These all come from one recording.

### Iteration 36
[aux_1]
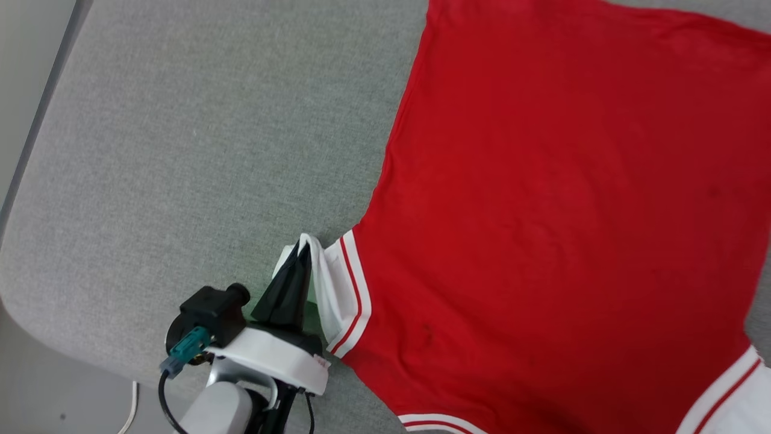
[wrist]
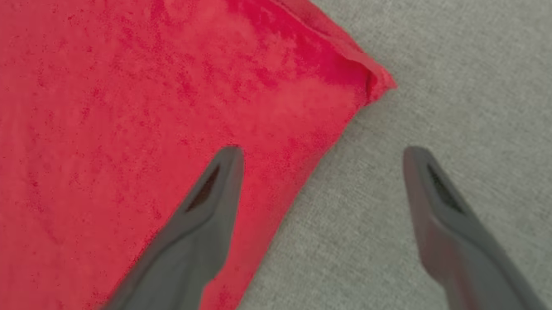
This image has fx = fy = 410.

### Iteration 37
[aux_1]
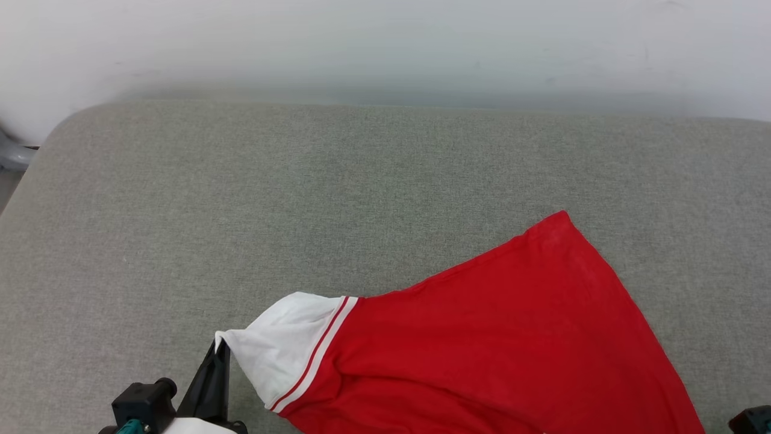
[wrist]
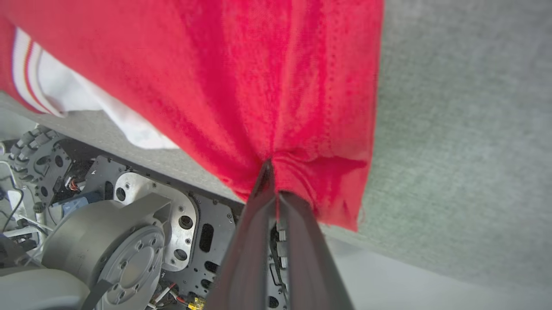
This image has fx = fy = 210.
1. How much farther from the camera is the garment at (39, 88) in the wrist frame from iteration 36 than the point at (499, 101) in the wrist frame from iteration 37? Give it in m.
0.117 m
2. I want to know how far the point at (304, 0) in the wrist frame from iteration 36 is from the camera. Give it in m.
0.184 m
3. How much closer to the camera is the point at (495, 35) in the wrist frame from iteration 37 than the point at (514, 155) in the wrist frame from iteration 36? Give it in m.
0.118 m
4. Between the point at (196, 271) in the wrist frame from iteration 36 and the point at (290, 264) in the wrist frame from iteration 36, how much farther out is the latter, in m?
0.101 m
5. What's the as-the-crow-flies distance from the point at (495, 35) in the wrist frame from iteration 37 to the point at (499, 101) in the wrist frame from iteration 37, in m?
0.022 m
